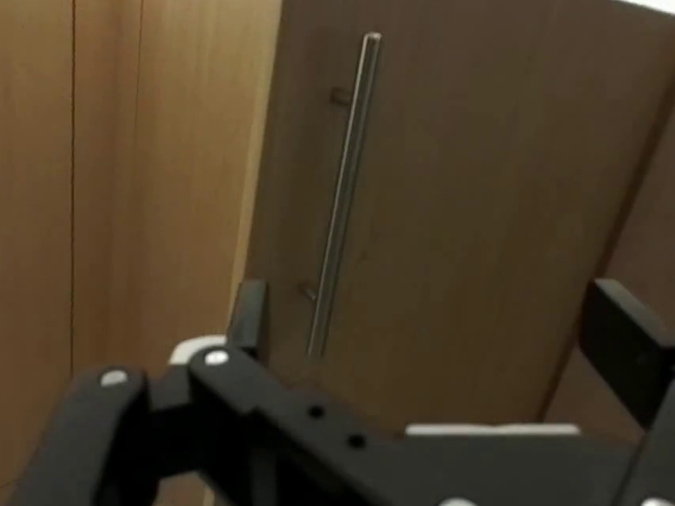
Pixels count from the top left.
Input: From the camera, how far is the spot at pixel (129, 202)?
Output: Estimated at 96.6 centimeters.
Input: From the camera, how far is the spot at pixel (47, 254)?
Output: Estimated at 94.4 centimeters.
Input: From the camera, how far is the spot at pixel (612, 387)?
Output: Estimated at 14.8 centimeters.
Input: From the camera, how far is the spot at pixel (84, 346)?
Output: Estimated at 107.5 centimeters.
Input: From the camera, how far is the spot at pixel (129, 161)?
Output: Estimated at 94.3 centimeters.
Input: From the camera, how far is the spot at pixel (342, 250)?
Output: Estimated at 34.6 centimeters.
